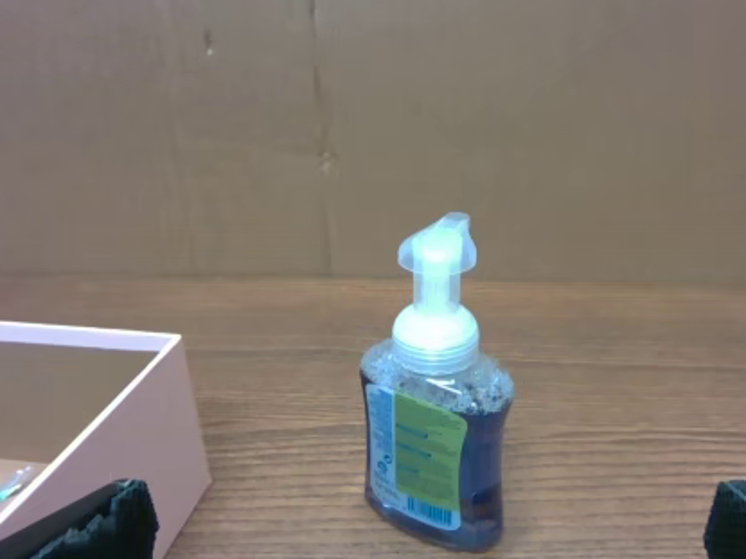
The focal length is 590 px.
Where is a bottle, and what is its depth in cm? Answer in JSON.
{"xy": [437, 387], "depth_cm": 27.6}
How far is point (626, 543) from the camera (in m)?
0.317
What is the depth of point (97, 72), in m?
0.550
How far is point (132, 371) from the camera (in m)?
0.319
